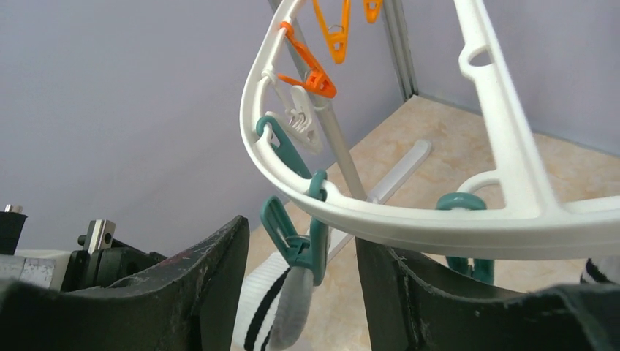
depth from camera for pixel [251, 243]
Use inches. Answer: Somewhere near 26 inches.
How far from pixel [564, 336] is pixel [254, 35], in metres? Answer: Estimated: 0.60 metres.
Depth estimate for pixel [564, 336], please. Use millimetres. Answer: It's 33 millimetres away.
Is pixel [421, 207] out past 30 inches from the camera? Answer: no
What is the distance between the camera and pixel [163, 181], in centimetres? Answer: It's 58 centimetres away.
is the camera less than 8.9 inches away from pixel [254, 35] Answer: no
